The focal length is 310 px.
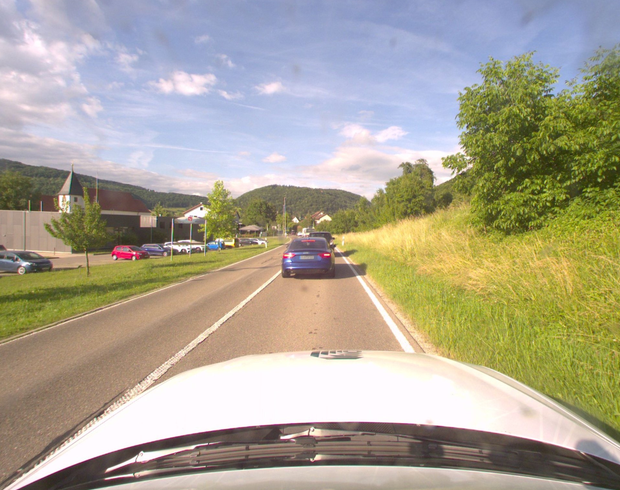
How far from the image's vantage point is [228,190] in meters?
35.7

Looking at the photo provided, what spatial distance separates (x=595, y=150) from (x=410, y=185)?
1279 inches

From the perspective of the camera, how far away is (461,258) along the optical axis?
347 inches

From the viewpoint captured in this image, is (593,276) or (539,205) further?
(539,205)

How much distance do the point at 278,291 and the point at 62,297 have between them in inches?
262

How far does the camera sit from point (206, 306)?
6939mm

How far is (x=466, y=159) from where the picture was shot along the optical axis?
1327cm

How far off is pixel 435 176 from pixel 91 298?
262 feet

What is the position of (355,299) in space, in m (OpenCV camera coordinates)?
(1.06, 1.21, 7.14)

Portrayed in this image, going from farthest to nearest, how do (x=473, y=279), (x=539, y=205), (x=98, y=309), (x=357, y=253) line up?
(x=357, y=253), (x=539, y=205), (x=98, y=309), (x=473, y=279)

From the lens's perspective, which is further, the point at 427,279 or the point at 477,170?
the point at 477,170

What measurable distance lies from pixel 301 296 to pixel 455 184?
920 cm

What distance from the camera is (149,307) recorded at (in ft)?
22.8

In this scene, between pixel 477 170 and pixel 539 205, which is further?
pixel 477 170

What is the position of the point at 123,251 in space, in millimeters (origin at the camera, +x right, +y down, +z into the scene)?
(-19122, 575, 34003)

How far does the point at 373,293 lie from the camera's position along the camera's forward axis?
25.3 ft

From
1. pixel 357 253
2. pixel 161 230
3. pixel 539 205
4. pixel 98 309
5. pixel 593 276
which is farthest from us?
pixel 161 230

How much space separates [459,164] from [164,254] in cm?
3476

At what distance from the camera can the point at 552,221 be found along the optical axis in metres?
9.21

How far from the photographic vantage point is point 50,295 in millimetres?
10225

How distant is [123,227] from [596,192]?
53177 millimetres

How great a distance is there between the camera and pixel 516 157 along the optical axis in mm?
10562

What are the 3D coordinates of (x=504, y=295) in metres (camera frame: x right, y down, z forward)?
(3.45, 0.88, 5.32)
